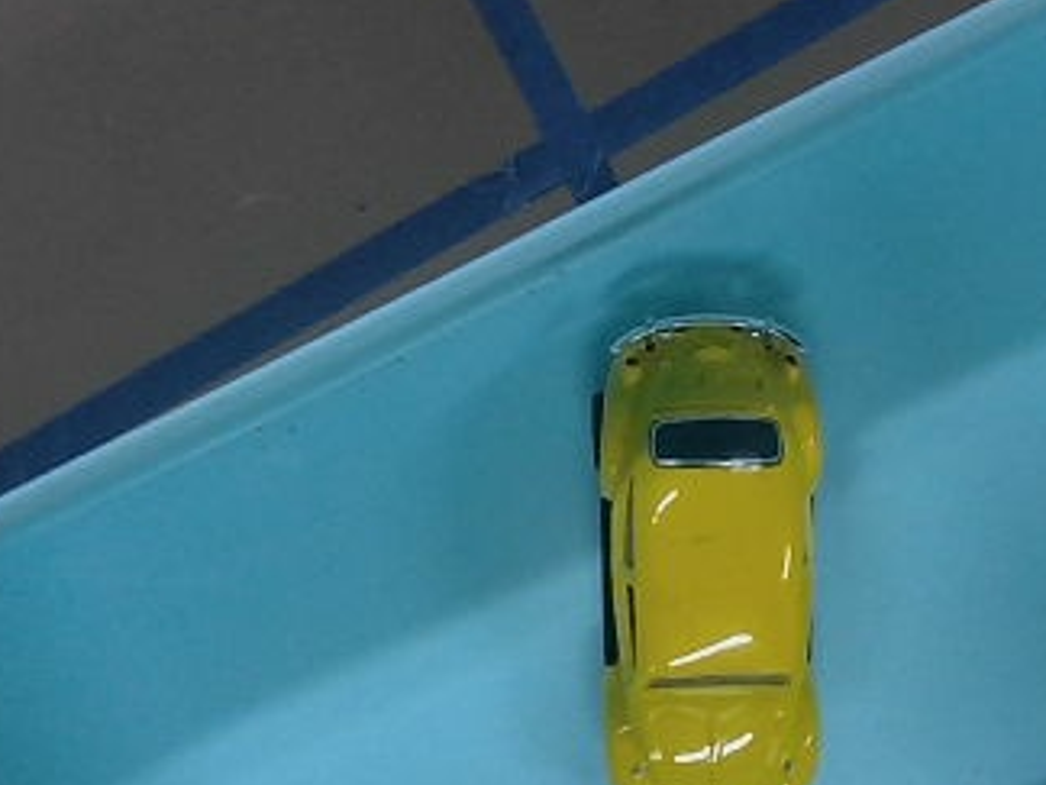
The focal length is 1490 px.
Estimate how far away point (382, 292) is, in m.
0.320
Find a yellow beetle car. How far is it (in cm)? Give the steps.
Location: (705, 408)
Opposite edges: (605, 566), (811, 566)
Span in pixels = 811 − 605 = 206 px
Real span ≈ 4.3 cm
Distance = focal length × real span / span in pixels = 1490 × 4.3 / 206 = 31.1 cm
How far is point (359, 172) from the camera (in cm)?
31.5
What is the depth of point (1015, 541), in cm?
33.5
